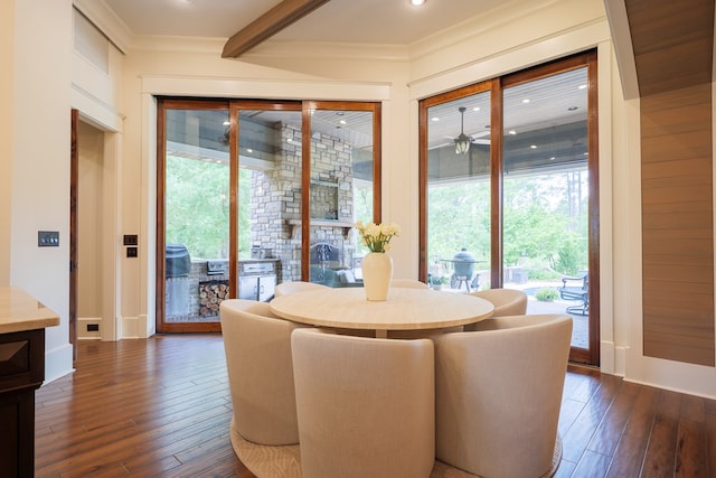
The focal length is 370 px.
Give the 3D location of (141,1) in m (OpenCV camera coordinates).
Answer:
(-2.03, -2.23, 3.45)

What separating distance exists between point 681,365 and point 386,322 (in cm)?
238

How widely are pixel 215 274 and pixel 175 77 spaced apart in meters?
2.26

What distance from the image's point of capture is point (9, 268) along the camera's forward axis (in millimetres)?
2402

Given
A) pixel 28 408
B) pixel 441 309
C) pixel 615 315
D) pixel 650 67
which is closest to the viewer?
pixel 28 408

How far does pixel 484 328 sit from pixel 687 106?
2209 mm

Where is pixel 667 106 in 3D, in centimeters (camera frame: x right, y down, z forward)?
(221, -94, 262)

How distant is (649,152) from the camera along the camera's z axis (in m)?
2.69

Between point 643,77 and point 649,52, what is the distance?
35cm

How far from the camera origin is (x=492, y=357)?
5.05 feet

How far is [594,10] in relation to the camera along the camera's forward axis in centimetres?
306

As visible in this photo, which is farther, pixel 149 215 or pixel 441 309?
pixel 149 215

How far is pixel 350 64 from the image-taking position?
14.0 ft

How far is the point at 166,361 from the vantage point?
3.22 meters

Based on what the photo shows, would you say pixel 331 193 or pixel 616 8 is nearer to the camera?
pixel 616 8

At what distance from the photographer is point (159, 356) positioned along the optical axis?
334cm

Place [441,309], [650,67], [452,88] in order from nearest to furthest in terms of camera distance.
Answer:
[441,309] → [650,67] → [452,88]

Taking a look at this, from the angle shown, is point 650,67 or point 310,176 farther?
point 310,176

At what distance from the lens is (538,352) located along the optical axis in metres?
1.52

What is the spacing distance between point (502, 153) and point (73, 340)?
4299 mm

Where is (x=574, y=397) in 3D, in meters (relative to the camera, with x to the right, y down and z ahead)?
(1.47, 1.08, 2.49)

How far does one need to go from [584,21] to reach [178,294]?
4.89 metres

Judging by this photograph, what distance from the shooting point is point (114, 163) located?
12.9ft
